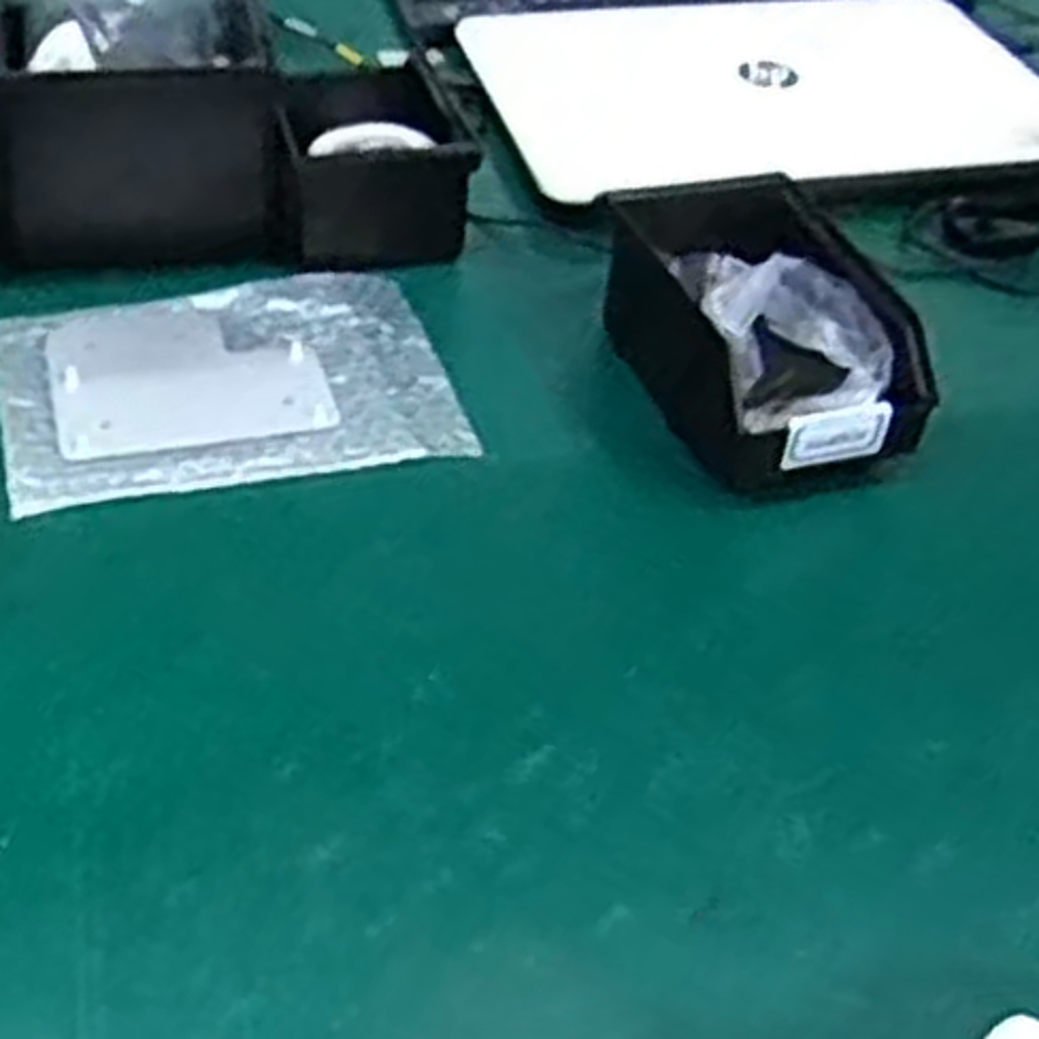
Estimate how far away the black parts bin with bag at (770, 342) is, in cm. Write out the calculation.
Edges: (608, 336), (926, 338)
Real size: about 16.1 cm
Size in the image = sqrt((926 - 608)^2 + (338 - 336)^2) = 318 px
Focal length: about 1490 px
Distance from the camera = focal length * real size / size in the image = 1490 * 16.1 / 318 = 75.4 cm
